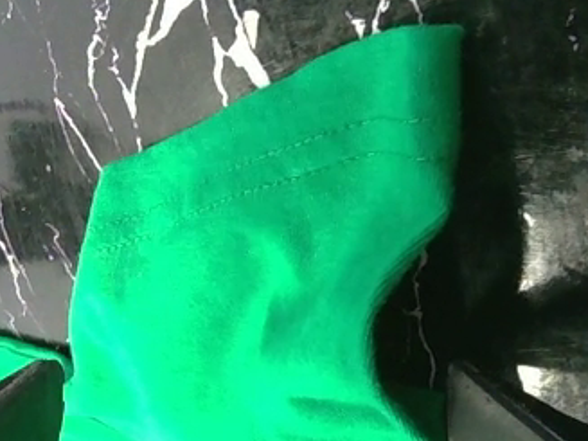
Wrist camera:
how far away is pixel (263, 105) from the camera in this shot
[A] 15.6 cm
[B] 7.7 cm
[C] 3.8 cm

[A] 15.6 cm

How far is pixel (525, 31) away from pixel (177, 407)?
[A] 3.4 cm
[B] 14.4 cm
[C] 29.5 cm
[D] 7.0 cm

[B] 14.4 cm

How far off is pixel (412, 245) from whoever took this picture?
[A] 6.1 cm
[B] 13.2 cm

[B] 13.2 cm

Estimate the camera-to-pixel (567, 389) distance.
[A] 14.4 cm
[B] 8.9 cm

[A] 14.4 cm

